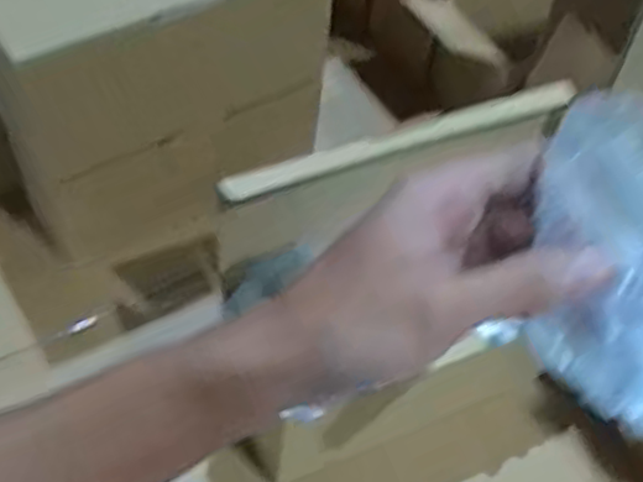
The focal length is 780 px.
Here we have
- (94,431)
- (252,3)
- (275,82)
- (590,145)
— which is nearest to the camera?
(590,145)

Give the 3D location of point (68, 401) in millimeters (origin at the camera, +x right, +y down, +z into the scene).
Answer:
(-99, 63, 299)

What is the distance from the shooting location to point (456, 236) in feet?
0.97

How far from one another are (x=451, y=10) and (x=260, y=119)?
0.681 feet

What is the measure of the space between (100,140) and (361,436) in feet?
0.82

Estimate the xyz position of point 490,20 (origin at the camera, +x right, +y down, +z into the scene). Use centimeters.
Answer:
(14.2, -18.6, 67.8)

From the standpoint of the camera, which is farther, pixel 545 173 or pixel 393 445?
pixel 393 445

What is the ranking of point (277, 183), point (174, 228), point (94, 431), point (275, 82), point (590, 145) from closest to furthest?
point (590, 145) → point (94, 431) → point (277, 183) → point (275, 82) → point (174, 228)

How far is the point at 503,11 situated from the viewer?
673 millimetres

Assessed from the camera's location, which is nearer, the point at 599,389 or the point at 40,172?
the point at 599,389

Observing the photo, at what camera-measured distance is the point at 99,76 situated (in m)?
0.46

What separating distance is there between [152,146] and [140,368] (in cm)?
25.7

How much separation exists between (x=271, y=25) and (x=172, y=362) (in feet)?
0.92

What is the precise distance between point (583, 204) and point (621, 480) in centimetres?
31.4

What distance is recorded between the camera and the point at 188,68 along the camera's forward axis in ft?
1.62

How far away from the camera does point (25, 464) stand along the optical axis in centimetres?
30.2

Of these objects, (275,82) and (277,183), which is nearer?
(277,183)

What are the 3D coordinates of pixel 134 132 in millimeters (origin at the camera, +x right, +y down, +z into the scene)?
(-121, -69, 504)

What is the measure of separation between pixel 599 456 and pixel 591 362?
0.912ft

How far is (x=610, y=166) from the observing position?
26.6cm

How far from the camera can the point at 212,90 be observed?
51.9 cm

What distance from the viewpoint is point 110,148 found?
1.647 ft

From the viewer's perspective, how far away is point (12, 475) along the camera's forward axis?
304mm
